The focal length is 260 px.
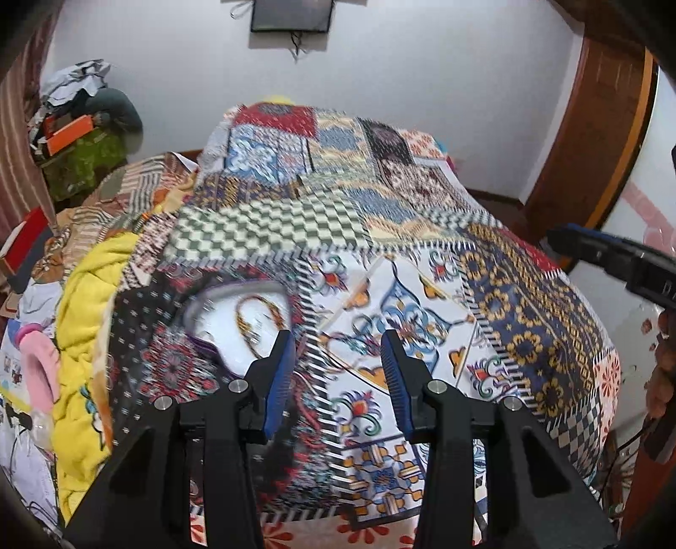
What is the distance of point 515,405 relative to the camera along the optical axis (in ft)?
0.197

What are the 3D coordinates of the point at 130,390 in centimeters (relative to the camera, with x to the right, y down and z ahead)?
(-21.0, 11.9, 17.8)

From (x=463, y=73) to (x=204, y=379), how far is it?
184.2 cm

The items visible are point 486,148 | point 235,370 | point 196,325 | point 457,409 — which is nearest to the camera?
point 457,409

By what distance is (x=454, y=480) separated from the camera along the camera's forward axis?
0.041 metres

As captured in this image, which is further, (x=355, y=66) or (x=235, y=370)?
(x=355, y=66)

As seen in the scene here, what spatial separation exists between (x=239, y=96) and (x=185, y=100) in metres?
0.328

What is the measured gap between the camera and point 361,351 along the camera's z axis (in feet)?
0.768

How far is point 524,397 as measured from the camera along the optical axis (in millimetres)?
193

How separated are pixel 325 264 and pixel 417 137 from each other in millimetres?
718

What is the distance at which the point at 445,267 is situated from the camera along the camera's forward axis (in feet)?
1.023

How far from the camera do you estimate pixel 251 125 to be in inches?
22.37

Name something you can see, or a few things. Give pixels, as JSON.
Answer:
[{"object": "gold chain", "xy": [259, 325]}]

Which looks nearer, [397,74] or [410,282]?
[410,282]

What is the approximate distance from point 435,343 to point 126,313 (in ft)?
1.128

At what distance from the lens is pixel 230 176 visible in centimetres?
47.8

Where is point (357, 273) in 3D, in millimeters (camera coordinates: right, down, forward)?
(20, 1, 281)

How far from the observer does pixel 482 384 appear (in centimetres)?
22.3
